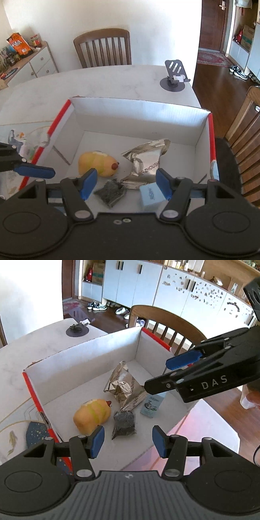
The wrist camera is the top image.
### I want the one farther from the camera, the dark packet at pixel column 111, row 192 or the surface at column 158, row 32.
surface at column 158, row 32

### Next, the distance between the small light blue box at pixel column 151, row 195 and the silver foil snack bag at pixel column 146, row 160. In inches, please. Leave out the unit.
3.0

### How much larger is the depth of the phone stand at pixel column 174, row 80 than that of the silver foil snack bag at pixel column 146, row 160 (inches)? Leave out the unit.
5.4

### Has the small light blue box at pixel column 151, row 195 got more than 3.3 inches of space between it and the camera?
Yes.

